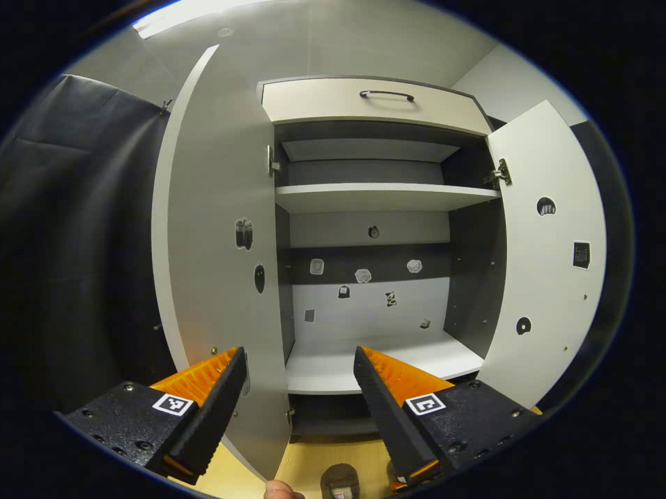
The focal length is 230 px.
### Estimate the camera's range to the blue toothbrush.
I can't spot any blue toothbrush.

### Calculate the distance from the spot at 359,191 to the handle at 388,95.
It comes to 31.0 cm.

